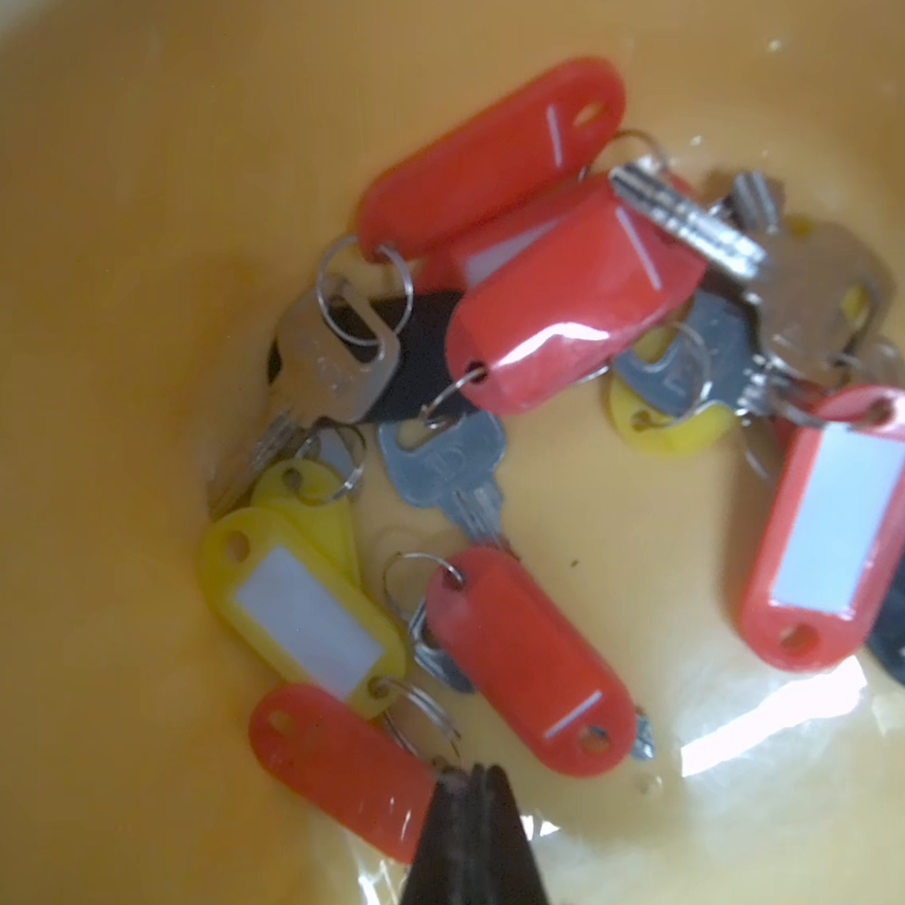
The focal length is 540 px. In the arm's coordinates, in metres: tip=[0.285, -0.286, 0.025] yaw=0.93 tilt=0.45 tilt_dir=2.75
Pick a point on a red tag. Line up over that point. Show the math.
Red tag: pixel (512, 642)
Going straight down, the gripper lands at: (479, 740)
Error right in the picture ≈ 0.007 m
Error up in the picture ≈ 0.022 m
Picture right, in the arm's axes = (cos(yaw), sin(yaw)) = (cos(0.93), sin(0.93)) = (0.598, 0.802)
Picture up, in the arm's axes = (-sin(yaw), cos(yaw)) = (-0.802, 0.598)
Move = error right × picture right + error up × picture up = 0.007 × (0.598, 0.802) + 0.022 × (-0.802, 0.598) = (-0.013, 0.019) m
Goal = tip + move = (0.285, -0.286) + (-0.013, 0.019) = (0.272, -0.267) m
Length of the move = √((-0.013)² + 0.019²) = 0.023 m
Already lined up (within 0.02 m)? 0.023 ≥ 0.02, so no
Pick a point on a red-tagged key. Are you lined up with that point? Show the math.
Red-tagged key: pixel (860, 468)
Going straight down, the gripper lands at: (479, 740)
Error right in the picture ≈ 0.065 m
Error up in the picture ≈ 0.053 m
Picture right, in the arm's axes = (cos(yaw), sin(yaw)) = (cos(0.93), sin(0.93)) = (0.598, 0.802)
Picture up, in the arm's axes = (-sin(yaw), cos(yaw)) = (-0.802, 0.598)
Move = error right × picture right + error up × picture up = 0.065 × (0.598, 0.802) + 0.053 × (-0.802, 0.598) = (-0.004, 0.084) m
Goal = tip + move = (0.285, -0.286) + (-0.004, 0.084) = (0.281, -0.202) m
Length of the move = √((-0.004)² + 0.084²) = 0.084 m
Lined up (within 0.02 m)? 0.084 ≥ 0.02, so no
